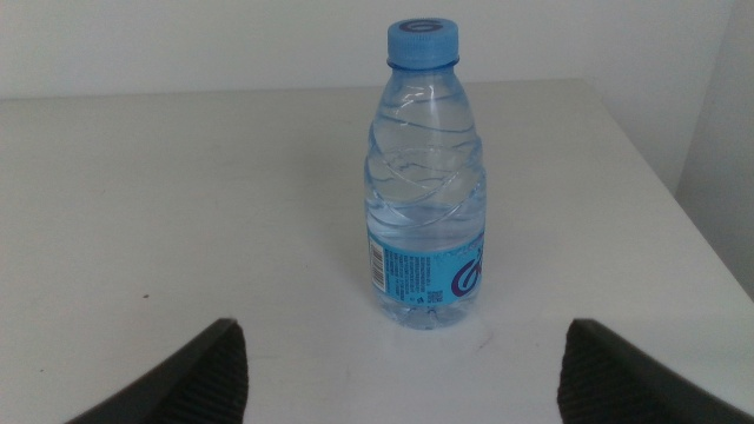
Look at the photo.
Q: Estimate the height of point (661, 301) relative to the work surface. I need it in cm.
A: approx. 0.0 cm
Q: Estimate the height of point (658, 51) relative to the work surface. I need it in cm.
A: approx. 2.5 cm
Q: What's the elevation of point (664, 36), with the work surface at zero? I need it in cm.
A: approx. 4.1 cm
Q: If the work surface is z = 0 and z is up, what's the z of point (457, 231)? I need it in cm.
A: approx. 7.0 cm
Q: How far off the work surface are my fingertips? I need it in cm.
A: approx. 13.9 cm
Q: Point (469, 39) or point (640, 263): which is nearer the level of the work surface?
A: point (640, 263)
